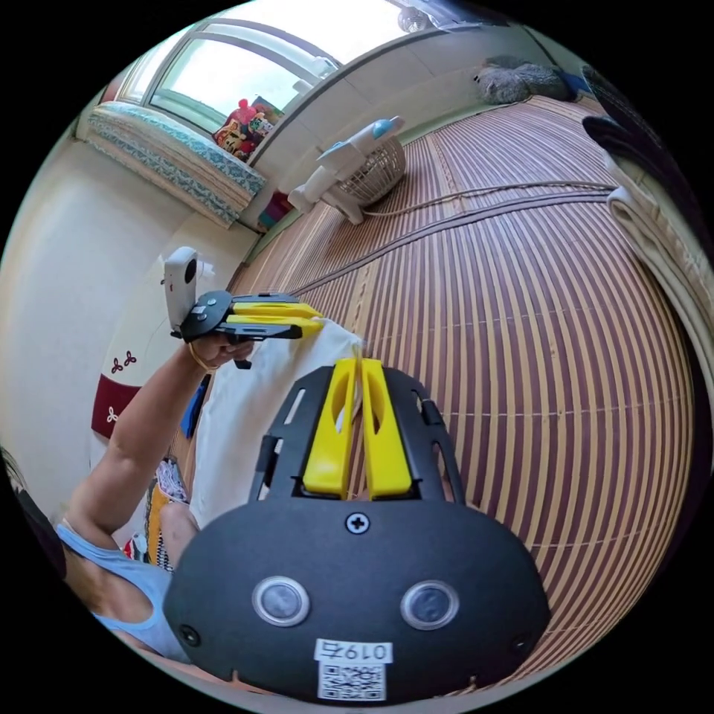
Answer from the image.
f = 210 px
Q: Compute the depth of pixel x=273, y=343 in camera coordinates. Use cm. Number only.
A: 42.8
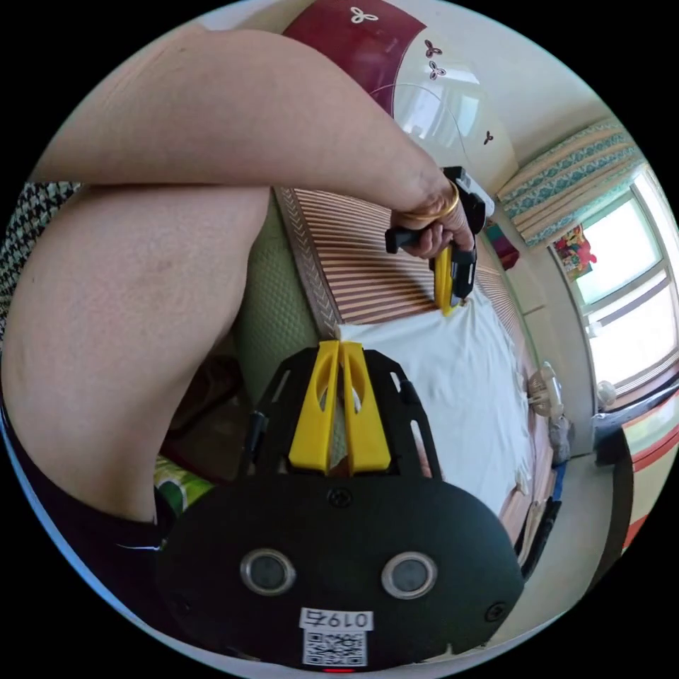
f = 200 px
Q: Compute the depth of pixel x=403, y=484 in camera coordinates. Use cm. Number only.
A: 4.6
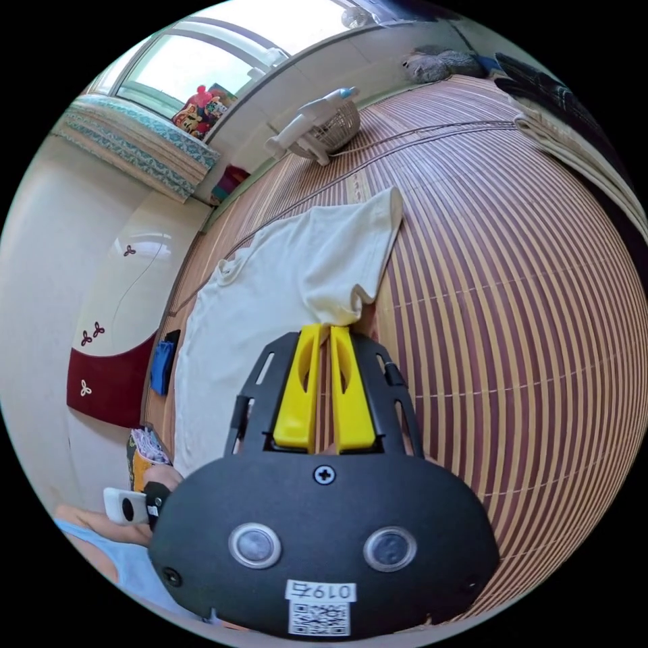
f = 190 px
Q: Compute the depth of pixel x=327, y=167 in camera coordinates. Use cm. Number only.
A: 43.4
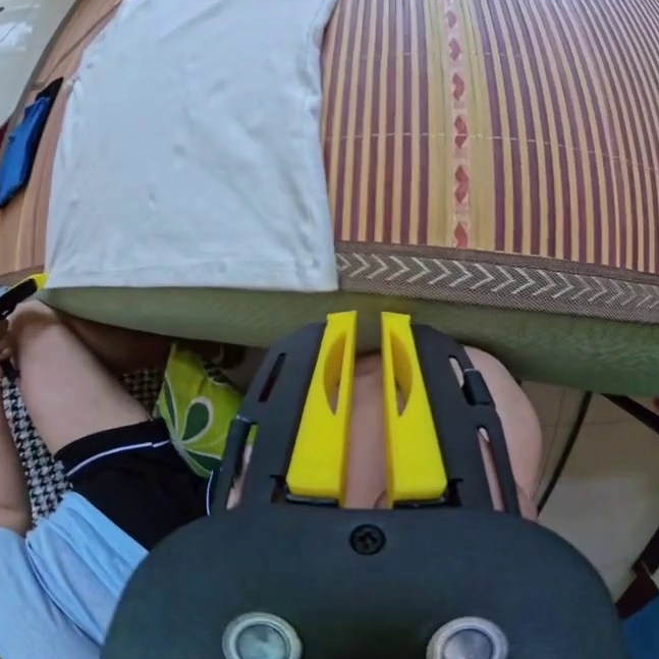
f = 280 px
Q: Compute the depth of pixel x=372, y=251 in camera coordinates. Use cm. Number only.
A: 20.3
